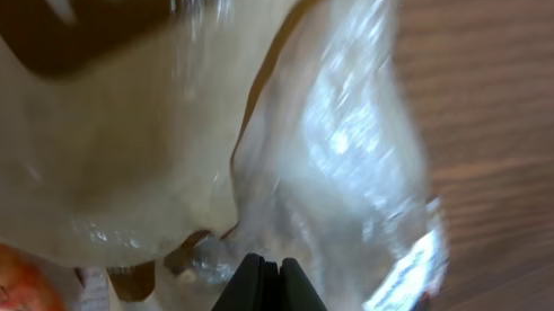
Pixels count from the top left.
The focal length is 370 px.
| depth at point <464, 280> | 20.6 cm |
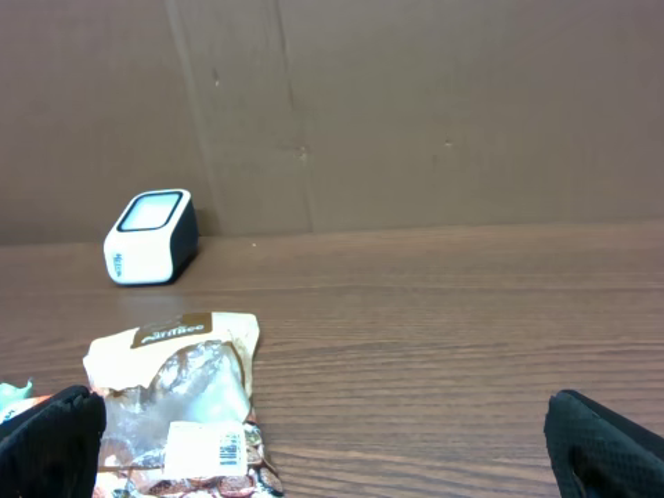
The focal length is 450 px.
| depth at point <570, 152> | 54.4 cm |
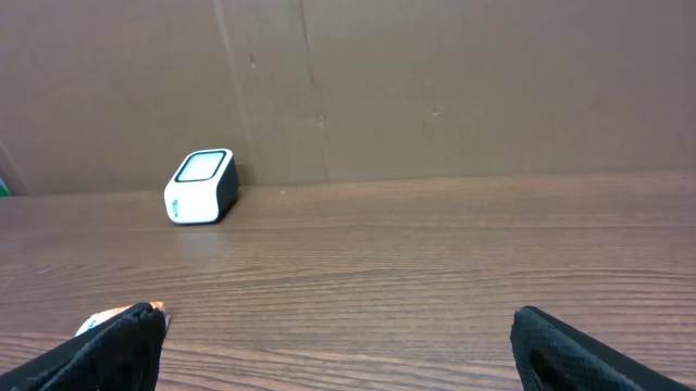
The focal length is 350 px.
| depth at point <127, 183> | 76.2 cm |
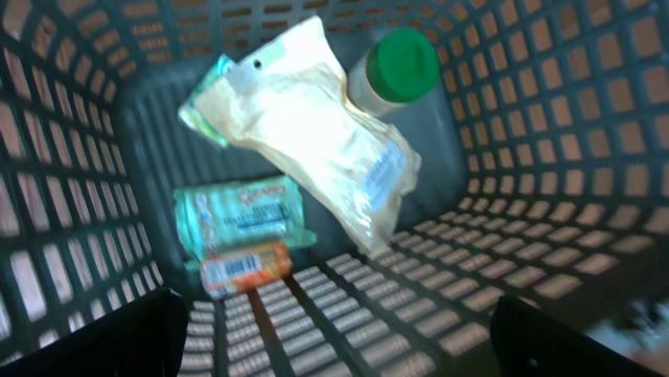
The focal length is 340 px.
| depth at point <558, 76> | 30.3 cm |
